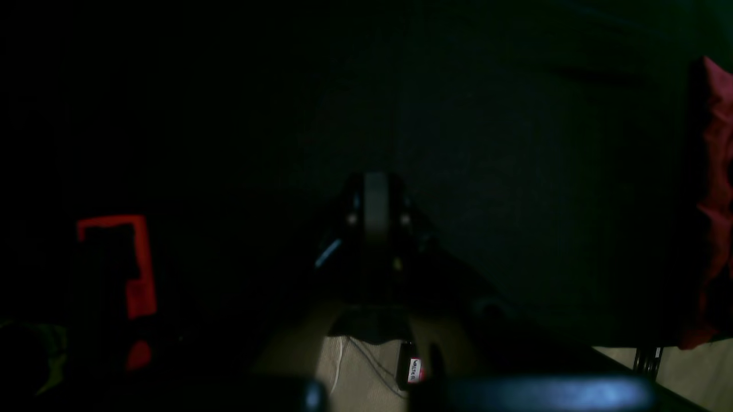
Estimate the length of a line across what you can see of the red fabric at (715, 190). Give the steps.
Real span ~ 21.6 cm
Opposite edges: (703, 343), (726, 72)
Apparent span = sqrt((726 - 703)**2 + (343 - 72)**2) = 272 px
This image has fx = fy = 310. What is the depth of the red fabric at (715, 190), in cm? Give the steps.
Distance = focal length * real span / apparent span = 310 * 21.6 / 272 = 24.6 cm
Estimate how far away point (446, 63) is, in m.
0.202
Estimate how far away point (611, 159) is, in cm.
22.8
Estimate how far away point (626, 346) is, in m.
0.242
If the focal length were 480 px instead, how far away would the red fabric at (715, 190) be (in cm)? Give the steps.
Distance = focal length * real span / apparent span = 480 * 21.6 / 272 = 38.1 cm
